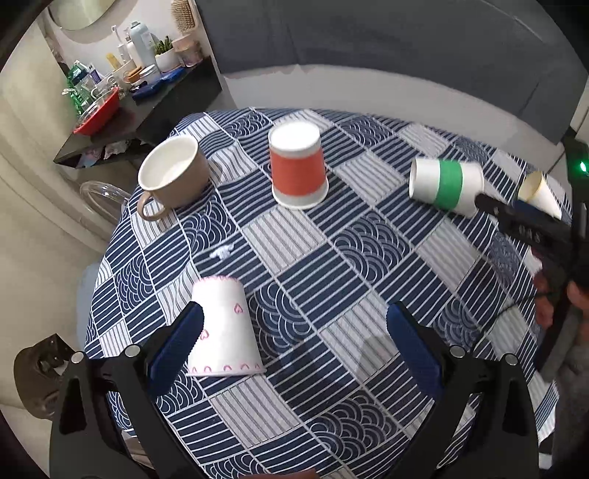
Counting pixel columns from the left edge, does the orange cup @ <299, 182> sit in a higher-numbered column than the tan cup @ <170, 183>?
Answer: Yes
Viewed upside down, would the orange cup @ <299, 182> look higher in the photo than the white cup @ <225, 348>?
Answer: No
After an up-down flip of the picture, where would the orange cup @ <299, 182> sit relative to the tan cup @ <170, 183>: left or right?
Answer: Right
In a re-render with exponential distance fog, which would show weaker contrast, the tan cup @ <170, 183> or the white cup @ <225, 348>?
Answer: The tan cup
